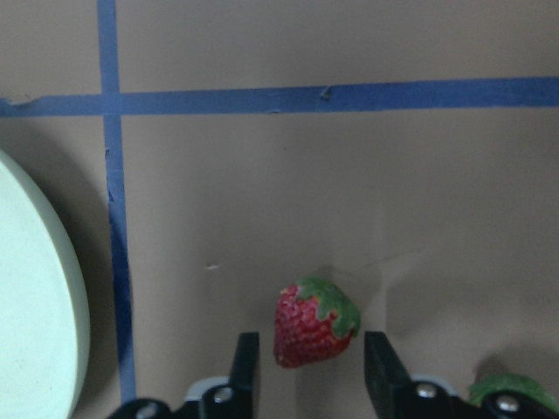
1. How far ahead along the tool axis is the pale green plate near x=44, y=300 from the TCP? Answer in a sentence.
Along the tool axis, the pale green plate sits beyond the tool tip by 1.7 inches.
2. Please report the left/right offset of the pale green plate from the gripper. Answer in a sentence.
The lateral offset of the pale green plate from the gripper fingertips is 5.2 inches left.
